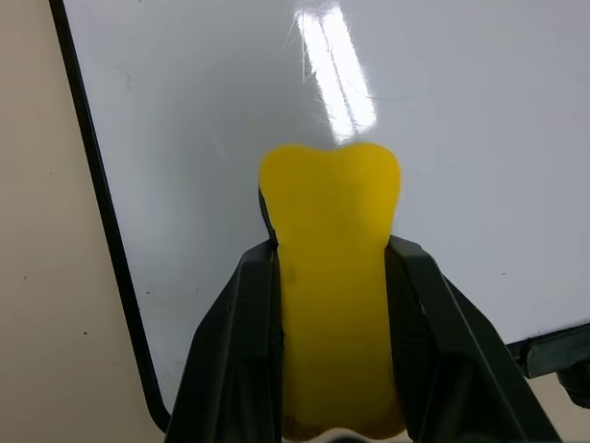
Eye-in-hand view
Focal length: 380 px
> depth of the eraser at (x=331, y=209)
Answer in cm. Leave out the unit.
8.6
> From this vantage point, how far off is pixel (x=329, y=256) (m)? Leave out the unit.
0.083
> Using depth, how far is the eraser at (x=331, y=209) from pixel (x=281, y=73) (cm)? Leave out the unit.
6.3
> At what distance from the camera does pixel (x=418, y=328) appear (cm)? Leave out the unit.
6.8
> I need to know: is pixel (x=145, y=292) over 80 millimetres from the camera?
yes
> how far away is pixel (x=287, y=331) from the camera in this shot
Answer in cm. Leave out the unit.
7.9
